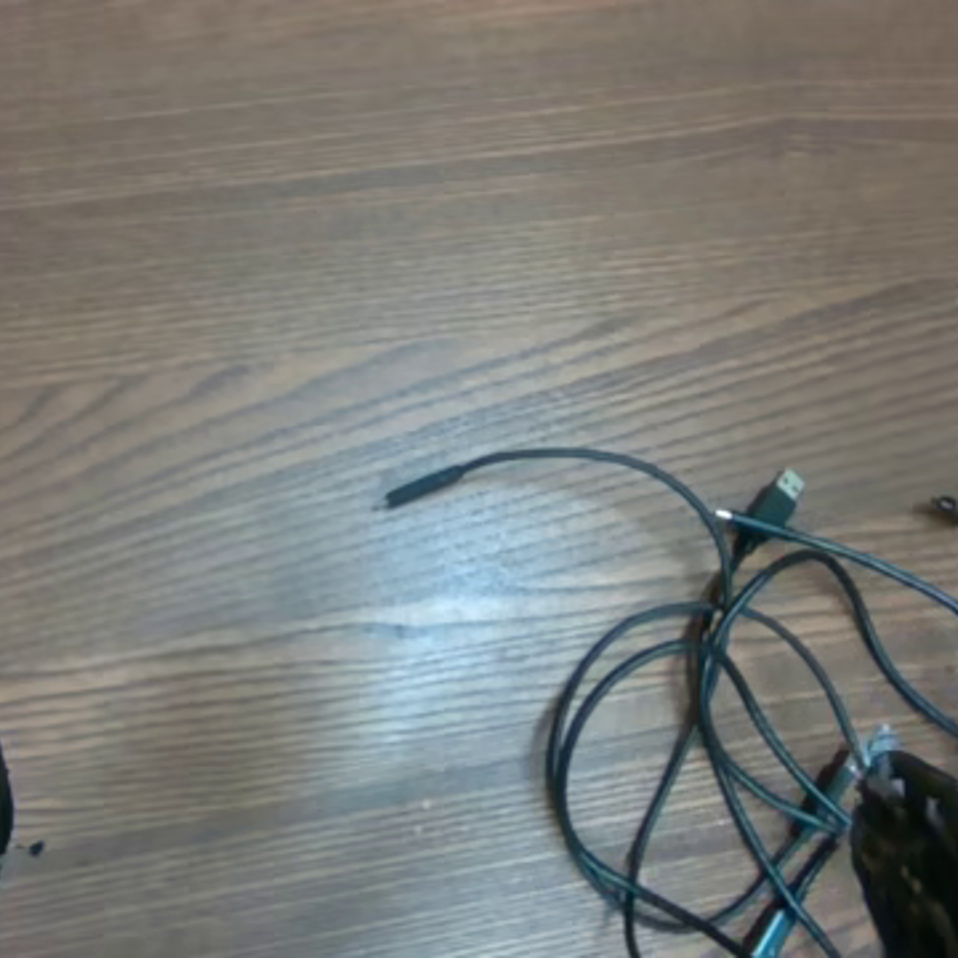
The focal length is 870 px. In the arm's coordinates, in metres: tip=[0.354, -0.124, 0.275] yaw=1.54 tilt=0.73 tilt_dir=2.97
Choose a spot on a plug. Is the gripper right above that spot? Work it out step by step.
Plug: at (400, 496)
Spot straight below the gripper: (356, 730)
Offset right in the image ≈ 0.016 m
Offset up in the image ≈ 0.103 m
Image right, in the arm's axes = (cos(yaw), sin(yaw)) = (cos(1.54), sin(1.54)) = (0.031, 1.000)
Image up, in the arm's axes = (-sin(yaw), cos(yaw)) = (-1.000, 0.031)
Move = offset right * image right + offset up * image up = 0.016 * (0.031, 1.000) + 0.103 * (-1.000, 0.031) = (-0.103, 0.019) m
New position = tip + move = (0.354, -0.124) + (-0.103, 0.019) = (0.251, -0.105) m
Distance to move = sqrt((-0.103)^2 + 0.019^2) = 0.105 m
Lined up (within 0.02 m)? 0.105 >= 0.02, so no
